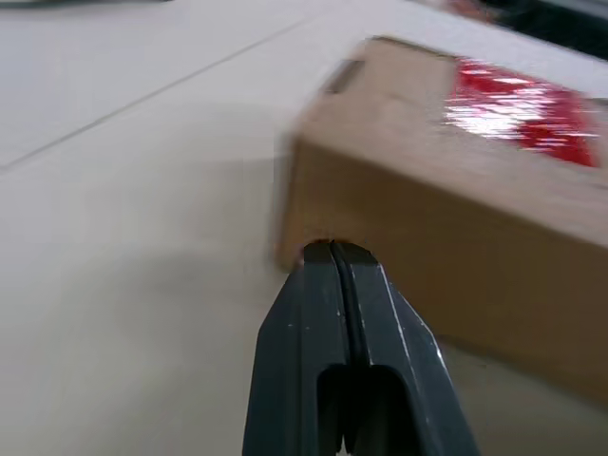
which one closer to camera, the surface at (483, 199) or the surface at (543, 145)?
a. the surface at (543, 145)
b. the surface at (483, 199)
b
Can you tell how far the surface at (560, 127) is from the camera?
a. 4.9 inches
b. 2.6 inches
a
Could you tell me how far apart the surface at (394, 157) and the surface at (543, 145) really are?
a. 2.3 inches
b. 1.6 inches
a
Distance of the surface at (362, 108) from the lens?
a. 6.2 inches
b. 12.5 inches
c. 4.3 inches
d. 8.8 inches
c
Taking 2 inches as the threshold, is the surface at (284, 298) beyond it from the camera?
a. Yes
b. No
a
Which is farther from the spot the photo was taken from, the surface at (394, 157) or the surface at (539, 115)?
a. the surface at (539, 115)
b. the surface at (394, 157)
a
